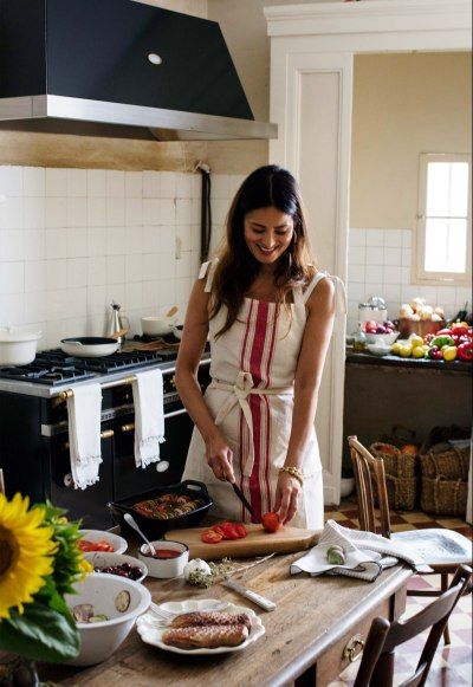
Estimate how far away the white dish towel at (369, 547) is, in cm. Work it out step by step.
Endpoints: (296, 559), (431, 572)
Real span ≈ 32.3 cm
Span in the image = √((431 - 296)² + (572 - 559)²) = 136 px
Focal length ≈ 1000 px
Depth = focal length · real span / span in the image = 1000 · 32.3 / 136 = 237.5 cm
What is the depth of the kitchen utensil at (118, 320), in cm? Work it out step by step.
Endpoints: (119, 303), (118, 342)
Real span ≈ 19.6 cm
Span in the image = √((119 - 118)² + (342 - 303)²) = 39 px
Depth = focal length · real span / span in the image = 1000 · 19.6 / 39 = 502.6 cm
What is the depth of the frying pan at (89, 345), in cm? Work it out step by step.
Endpoints: (59, 346), (120, 346)
Real span ≈ 27.4 cm
Span in the image = 120 - 59 = 61 px
Depth = focal length · real span / span in the image = 1000 · 27.4 / 61 = 449.2 cm
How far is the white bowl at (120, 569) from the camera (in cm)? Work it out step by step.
Endpoints: (85, 557), (147, 571)
Real span ≈ 14.2 cm
Span in the image = √((147 - 85)² + (571 - 557)²) = 64 px
Depth = focal length · real span / span in the image = 1000 · 14.2 / 64 = 221.9 cm
